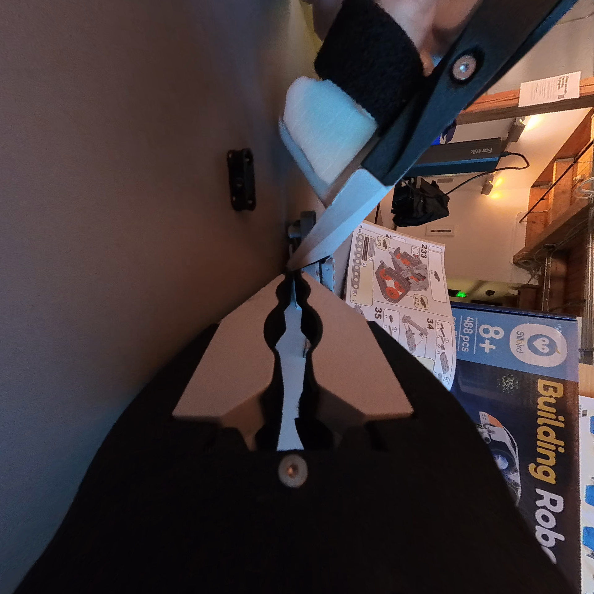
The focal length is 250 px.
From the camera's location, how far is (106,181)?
0.06 m

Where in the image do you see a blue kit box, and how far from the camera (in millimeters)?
(514, 353), 259 millimeters

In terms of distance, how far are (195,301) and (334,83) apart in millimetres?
100

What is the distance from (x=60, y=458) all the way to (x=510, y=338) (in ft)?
1.14

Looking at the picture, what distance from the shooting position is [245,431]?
0.07m

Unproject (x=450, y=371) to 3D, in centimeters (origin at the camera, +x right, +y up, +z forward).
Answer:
(15.9, -7.7, 25.9)

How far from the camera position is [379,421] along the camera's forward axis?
0.06m

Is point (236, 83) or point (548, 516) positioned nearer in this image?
point (236, 83)

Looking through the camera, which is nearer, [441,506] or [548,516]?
[441,506]

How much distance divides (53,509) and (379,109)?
152mm

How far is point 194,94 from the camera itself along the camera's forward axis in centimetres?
8.2

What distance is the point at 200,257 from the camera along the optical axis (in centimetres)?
9.4

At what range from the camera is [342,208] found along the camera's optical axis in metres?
0.11

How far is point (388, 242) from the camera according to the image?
30.6 centimetres

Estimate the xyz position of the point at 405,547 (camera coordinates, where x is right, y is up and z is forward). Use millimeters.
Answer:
(18, -41, 41)

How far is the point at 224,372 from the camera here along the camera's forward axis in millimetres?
76

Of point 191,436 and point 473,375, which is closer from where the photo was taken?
point 191,436

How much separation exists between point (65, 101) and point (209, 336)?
2.73 inches
